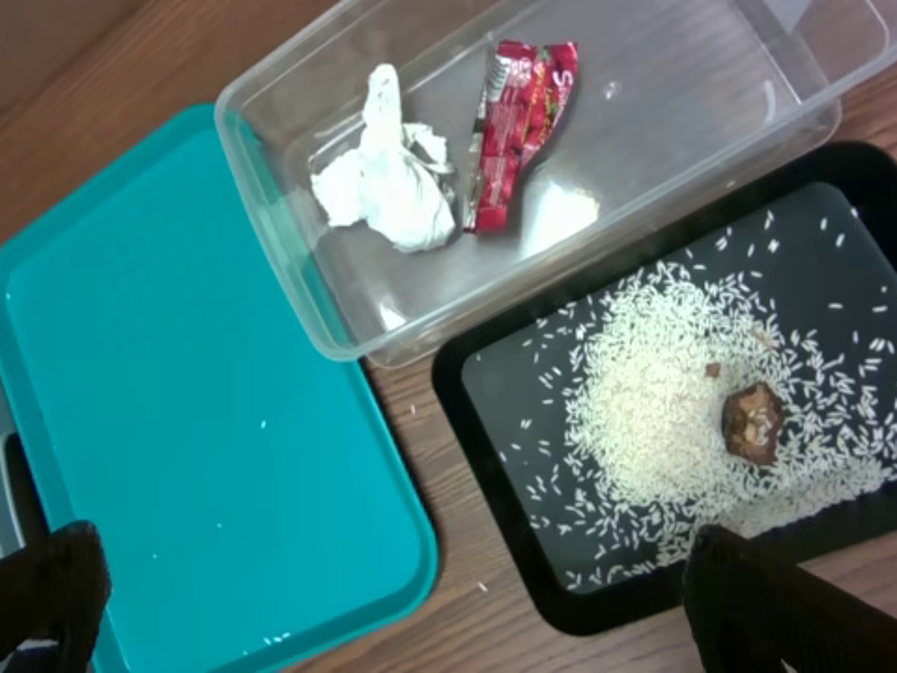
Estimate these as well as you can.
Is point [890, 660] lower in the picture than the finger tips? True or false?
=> True
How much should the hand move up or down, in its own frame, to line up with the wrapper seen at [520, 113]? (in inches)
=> 1.5 in up
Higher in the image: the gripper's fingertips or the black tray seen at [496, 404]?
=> The black tray seen at [496, 404]
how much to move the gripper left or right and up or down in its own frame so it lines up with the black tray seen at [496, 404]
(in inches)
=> 2.6 in to the right, 5.4 in down
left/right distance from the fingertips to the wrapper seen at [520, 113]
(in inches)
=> 3.0 in to the right
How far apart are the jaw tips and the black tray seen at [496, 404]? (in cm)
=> 31.0 cm
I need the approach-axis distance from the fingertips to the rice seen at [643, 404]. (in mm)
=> 245 mm
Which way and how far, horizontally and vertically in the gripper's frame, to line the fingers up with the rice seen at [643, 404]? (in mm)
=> 150 mm to the right, 120 mm down
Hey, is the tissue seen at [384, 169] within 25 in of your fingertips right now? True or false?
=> True
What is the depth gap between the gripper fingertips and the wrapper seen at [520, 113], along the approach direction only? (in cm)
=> 33.0 cm
